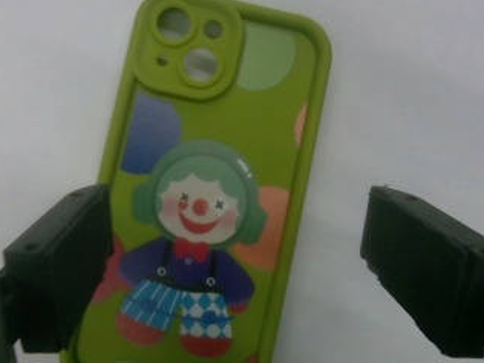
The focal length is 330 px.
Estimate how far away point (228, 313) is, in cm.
12.4
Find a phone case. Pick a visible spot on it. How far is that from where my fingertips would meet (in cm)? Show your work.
Where the fingertips would meet: pixel (232, 198), depth ≈ 11.2 cm
Phone case: pixel (210, 146), depth ≈ 12.6 cm
Forward = object depth − fingertip depth = 12.6 − 11.2 = 1.4 cm
Right of the fingertips ≈ -0.7 cm
Down from the fingertips ≈ -1.9 cm
Distance = √(forward² + right² + down²) = √(1.4² + (-0.7)² + (-1.9)²) = 2.5 cm
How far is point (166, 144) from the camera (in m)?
0.126
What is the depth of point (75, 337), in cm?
12.3
